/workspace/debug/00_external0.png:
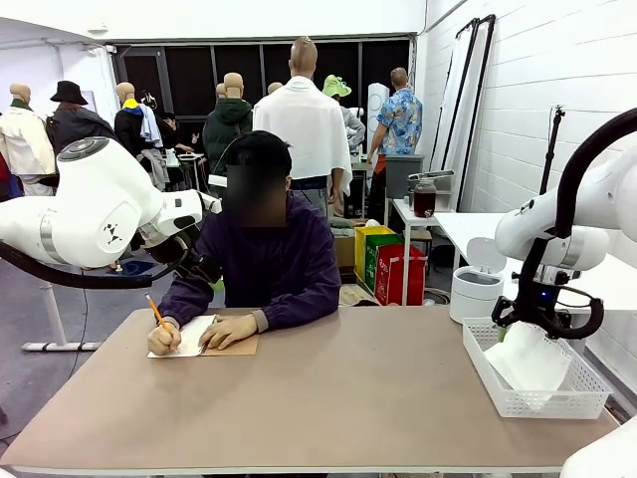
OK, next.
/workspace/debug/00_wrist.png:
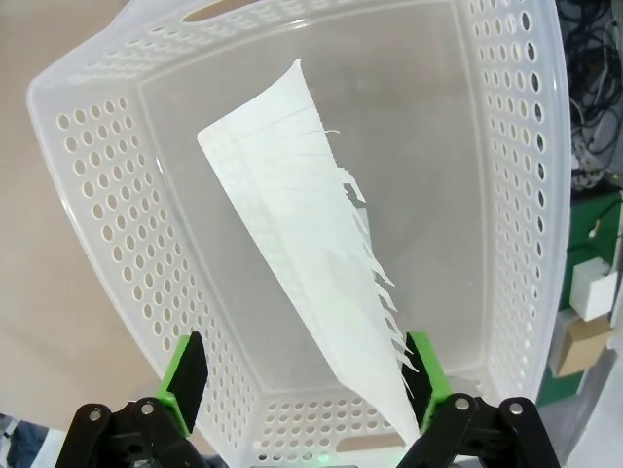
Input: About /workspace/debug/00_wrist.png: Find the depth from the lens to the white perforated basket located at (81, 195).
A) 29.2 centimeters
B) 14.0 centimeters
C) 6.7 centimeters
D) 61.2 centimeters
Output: B) 14.0 centimeters
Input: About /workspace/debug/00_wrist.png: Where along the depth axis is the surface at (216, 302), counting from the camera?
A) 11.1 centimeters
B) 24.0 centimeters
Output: B) 24.0 centimeters
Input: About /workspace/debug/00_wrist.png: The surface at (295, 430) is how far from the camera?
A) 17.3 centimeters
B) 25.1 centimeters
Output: B) 25.1 centimeters
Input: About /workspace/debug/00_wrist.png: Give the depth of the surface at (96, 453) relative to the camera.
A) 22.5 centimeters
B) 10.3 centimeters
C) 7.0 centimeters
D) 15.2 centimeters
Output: C) 7.0 centimeters
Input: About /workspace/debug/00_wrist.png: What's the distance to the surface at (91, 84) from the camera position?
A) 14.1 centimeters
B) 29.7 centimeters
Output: A) 14.1 centimeters
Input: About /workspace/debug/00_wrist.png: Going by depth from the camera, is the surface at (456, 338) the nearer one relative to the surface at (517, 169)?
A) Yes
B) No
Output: B) No
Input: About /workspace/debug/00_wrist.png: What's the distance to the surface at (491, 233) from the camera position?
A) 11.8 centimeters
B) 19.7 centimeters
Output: B) 19.7 centimeters
